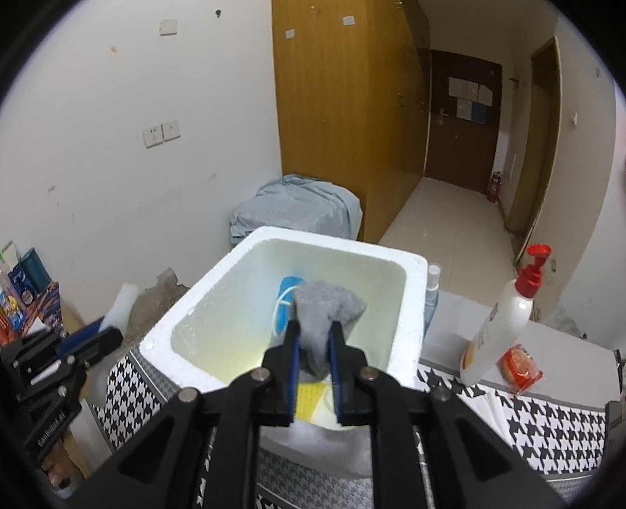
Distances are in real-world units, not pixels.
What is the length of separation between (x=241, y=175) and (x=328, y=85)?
2.253 feet

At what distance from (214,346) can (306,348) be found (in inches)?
4.59

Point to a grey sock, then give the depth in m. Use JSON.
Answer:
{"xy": [327, 309], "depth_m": 0.119}

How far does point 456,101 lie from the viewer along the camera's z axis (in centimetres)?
225.0

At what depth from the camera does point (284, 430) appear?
9.4cm

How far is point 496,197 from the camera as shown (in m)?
2.503

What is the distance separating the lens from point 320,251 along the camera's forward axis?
22.1 centimetres

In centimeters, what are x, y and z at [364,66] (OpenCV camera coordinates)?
(24.6, -95.9, 83.5)

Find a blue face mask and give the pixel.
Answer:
(286, 302)

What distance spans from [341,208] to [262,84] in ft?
2.832

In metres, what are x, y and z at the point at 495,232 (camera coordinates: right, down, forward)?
(1.889, -0.349, 1.948)

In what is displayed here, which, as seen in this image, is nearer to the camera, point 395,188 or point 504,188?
point 395,188

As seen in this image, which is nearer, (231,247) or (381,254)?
(381,254)

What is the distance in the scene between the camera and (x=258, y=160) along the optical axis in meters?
1.275

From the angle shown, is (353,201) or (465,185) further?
(465,185)

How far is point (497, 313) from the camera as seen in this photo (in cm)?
19.4

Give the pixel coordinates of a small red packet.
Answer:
[520,368]

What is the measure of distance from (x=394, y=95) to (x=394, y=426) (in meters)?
1.762

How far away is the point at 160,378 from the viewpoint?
26.5 cm

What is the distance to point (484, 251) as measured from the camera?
5.583ft

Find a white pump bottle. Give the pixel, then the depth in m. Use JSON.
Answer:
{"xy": [501, 321], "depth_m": 0.181}

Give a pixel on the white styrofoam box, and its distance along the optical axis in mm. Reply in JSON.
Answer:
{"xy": [415, 313], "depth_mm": 147}
